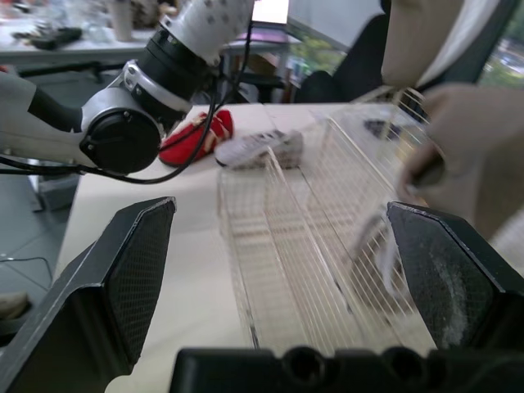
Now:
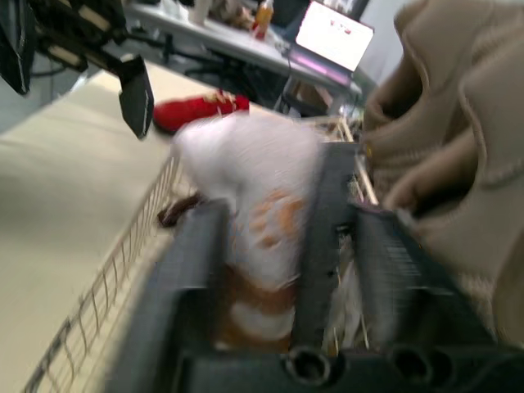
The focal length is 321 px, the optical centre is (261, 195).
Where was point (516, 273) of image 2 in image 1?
[481, 208]
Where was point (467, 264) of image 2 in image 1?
[457, 209]
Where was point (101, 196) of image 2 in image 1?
[168, 241]
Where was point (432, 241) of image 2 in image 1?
[434, 200]
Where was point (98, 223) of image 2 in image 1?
[181, 262]
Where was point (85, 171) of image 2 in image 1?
hidden
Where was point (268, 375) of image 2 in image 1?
on the gripper
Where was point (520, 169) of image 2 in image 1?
[467, 161]
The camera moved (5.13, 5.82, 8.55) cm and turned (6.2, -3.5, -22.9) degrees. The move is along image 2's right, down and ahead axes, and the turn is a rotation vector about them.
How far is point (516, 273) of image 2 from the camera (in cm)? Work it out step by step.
Same point in image 1: (481, 208)
Lens distortion: too large to triangulate
Depth: about 9.6 cm
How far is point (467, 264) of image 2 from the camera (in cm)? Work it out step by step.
Same point in image 1: (457, 209)
Lens distortion: small
Without the rotation = (457, 209) rotated by (-6.2, 3.5, 22.9) degrees = (460, 329)
Parallax in y = 329 - 264 = 65 px
Pixels from centre = 329 - 195 = 134 px
Depth = (focal length * move down - pixels from centre * move ahead) / parallax = (321 * 5.82 - 134 * 8.55) / 65 = (1868.22 - 1145.7) / 65 = 722.52 / 65 = 11.1 cm
